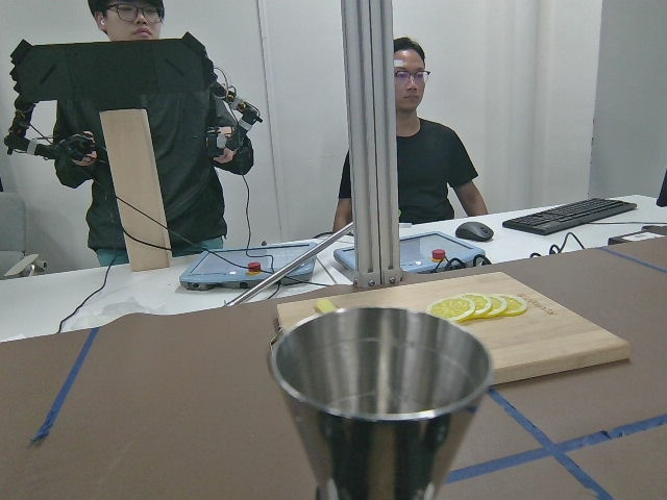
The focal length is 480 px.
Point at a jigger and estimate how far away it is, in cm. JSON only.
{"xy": [383, 384], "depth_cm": 15.8}
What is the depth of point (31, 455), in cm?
40.6
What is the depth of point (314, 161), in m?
2.610
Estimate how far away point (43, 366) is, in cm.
55.8
